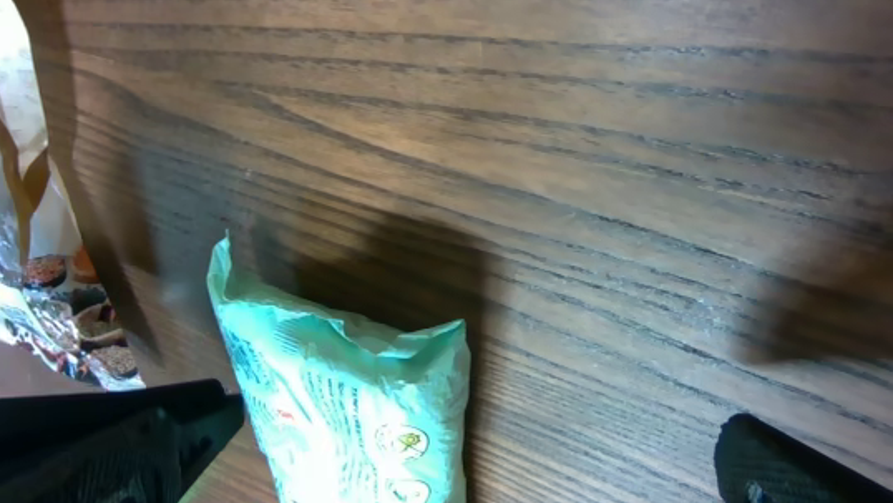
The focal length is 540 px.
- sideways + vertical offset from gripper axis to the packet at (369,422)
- 0.022 m to the left, 0.022 m down.
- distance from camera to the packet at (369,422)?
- Around 0.130 m.
